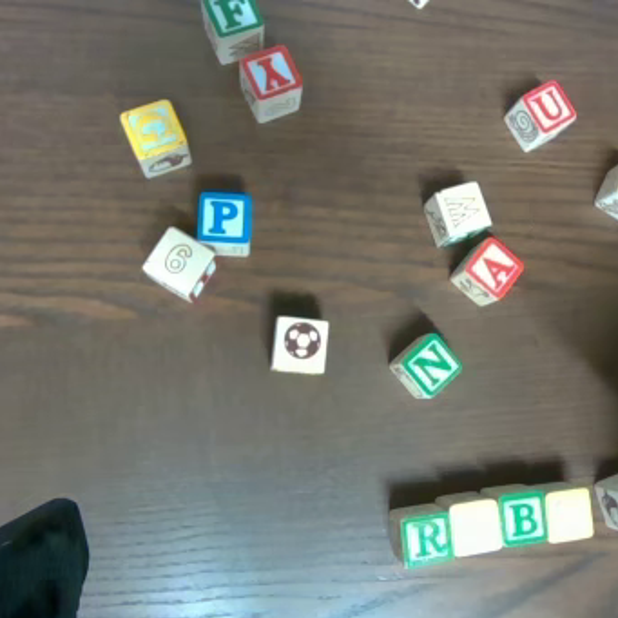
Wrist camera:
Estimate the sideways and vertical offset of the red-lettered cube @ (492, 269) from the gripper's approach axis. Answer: You'd move 79 millimeters to the right and 57 millimeters down.
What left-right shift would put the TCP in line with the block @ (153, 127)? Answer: My estimate is 123 millimeters to the left.
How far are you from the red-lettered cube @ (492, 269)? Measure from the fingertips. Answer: My estimate: 292 millimeters.
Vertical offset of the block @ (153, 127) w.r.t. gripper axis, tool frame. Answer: 26 millimeters up.
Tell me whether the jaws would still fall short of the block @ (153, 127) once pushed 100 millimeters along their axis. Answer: Yes.
